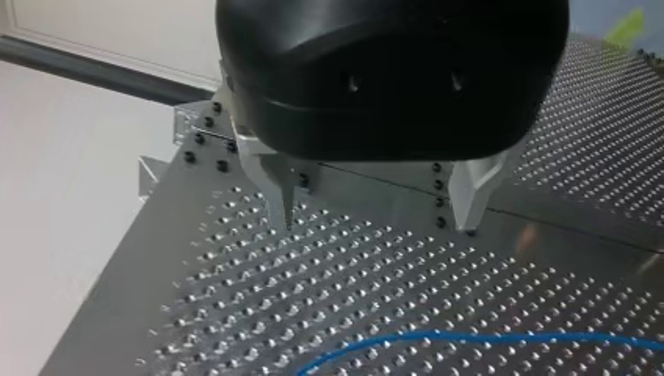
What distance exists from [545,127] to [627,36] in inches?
23.17

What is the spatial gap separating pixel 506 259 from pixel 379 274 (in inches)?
5.29

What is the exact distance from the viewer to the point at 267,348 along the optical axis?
0.315 m

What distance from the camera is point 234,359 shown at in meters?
0.304

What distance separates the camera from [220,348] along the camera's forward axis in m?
0.309

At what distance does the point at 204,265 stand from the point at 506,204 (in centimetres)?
32.1

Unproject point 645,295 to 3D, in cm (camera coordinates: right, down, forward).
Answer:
(29.6, 8.9, 45.7)

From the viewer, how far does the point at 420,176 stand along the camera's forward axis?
505mm

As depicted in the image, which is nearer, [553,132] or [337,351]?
[337,351]

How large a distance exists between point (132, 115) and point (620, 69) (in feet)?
2.988

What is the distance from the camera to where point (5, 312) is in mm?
291

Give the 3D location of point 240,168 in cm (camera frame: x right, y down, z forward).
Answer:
(-9.0, -3.2, 44.1)

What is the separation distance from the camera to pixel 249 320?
1.075 feet

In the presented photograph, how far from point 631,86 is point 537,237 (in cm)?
58.8

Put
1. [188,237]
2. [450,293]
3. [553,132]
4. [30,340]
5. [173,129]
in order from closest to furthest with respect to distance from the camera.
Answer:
[30,340] < [188,237] < [450,293] < [173,129] < [553,132]

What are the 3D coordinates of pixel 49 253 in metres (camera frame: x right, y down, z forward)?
(-0.199, 0.035, 0.330)

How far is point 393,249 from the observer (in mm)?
413

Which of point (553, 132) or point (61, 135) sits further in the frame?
point (553, 132)

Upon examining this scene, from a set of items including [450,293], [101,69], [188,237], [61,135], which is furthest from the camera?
[101,69]

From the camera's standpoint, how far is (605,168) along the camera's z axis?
2.043 ft

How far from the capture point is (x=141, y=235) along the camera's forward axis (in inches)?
14.04

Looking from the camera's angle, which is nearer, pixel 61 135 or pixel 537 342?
pixel 537 342

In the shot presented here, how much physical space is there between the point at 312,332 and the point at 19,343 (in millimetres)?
178
